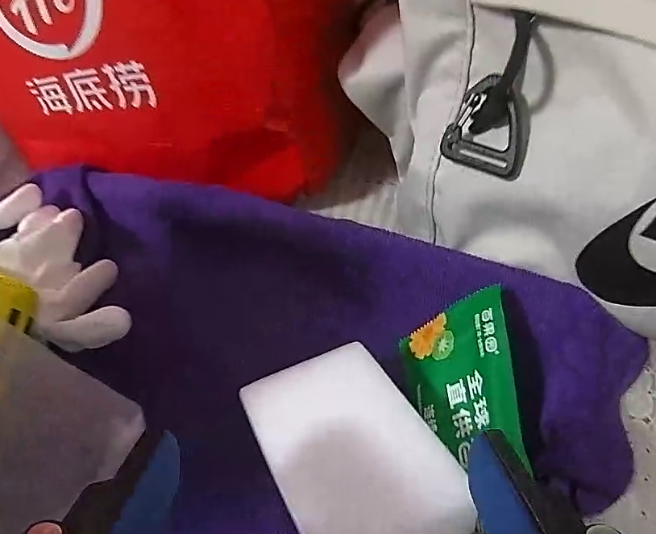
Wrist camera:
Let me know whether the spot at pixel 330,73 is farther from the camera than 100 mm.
Yes

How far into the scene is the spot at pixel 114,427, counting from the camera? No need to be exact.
190 mm

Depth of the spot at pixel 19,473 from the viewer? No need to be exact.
172 mm

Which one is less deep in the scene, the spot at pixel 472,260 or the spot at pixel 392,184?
The spot at pixel 472,260

